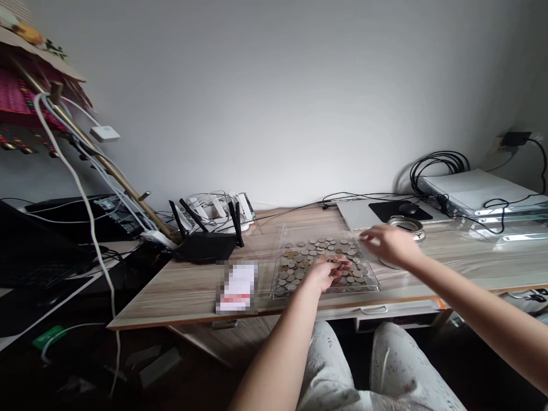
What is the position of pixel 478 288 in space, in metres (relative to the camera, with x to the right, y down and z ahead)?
(0.300, 0.164, 0.213)

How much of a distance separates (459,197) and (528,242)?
0.261 meters

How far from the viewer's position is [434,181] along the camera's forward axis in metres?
0.682

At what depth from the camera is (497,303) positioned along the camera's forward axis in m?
0.194

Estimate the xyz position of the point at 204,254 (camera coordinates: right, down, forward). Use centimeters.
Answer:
(-21.2, 20.7, 62.4)

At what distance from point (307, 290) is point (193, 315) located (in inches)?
11.12

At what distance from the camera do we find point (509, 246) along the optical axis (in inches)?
16.62

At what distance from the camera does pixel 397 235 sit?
292 mm

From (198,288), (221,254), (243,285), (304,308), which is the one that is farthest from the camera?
(221,254)

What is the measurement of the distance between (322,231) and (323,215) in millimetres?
136

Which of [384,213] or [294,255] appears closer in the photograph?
[294,255]

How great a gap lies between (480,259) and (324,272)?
450 millimetres

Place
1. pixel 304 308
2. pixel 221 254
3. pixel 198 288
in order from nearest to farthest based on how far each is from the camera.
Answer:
pixel 304 308 → pixel 198 288 → pixel 221 254

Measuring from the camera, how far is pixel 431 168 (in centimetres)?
72.7

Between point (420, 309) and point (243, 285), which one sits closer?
point (243, 285)

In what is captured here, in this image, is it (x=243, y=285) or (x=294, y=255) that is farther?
(x=294, y=255)

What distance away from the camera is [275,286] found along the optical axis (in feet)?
1.466

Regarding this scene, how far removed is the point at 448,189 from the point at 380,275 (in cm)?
59.4

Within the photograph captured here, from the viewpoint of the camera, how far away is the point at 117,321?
49.5cm

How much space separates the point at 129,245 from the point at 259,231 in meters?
0.624

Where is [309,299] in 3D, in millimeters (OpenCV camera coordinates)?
(70, 238, 336)

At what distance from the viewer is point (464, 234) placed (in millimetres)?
505

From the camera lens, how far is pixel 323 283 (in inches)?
14.22
